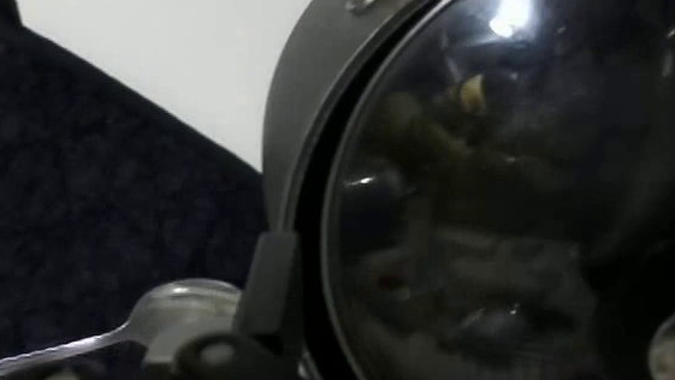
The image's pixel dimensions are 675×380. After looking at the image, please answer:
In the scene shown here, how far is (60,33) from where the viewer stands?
324 mm

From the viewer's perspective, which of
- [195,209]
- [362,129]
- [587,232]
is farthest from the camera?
[195,209]

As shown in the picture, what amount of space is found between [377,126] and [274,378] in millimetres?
143

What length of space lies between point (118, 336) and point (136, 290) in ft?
0.07

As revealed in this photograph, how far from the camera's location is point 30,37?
12.61 inches

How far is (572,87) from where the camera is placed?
0.25 metres

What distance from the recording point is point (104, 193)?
13.43 inches

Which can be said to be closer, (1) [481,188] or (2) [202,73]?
(1) [481,188]

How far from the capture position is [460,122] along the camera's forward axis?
253mm

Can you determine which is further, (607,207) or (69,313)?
(69,313)

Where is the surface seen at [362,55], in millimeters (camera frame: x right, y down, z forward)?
(7, -35, 231)

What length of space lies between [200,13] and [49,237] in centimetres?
10.4

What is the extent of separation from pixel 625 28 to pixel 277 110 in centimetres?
12.5

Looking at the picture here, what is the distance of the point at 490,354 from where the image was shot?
0.28m

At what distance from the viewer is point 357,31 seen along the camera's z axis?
0.797ft

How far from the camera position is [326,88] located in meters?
0.24

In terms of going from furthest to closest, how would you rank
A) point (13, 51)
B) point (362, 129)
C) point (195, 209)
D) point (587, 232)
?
point (195, 209), point (13, 51), point (587, 232), point (362, 129)

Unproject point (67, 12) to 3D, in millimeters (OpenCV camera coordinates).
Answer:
(-97, -64, 322)

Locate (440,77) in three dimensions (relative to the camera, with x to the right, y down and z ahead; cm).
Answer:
(2.9, -3.2, 24.6)

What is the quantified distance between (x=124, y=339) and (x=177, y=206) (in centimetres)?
6.1

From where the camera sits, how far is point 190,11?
0.33 m
